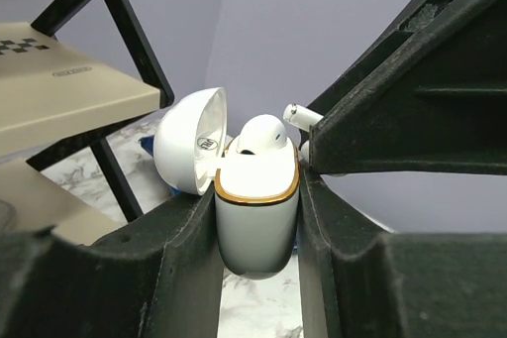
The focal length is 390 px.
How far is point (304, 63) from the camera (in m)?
0.780
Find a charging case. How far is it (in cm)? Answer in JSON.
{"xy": [254, 184], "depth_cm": 9.9}
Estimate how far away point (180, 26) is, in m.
0.793
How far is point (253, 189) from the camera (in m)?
0.096
